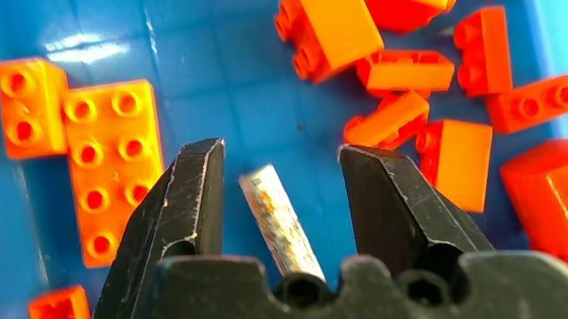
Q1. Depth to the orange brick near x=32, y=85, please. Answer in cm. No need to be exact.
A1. 12 centimetres

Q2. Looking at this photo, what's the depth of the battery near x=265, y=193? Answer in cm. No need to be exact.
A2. 13 centimetres

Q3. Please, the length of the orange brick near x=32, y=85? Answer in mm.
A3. 30 millimetres

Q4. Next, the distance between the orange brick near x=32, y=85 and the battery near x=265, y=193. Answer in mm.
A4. 80 millimetres

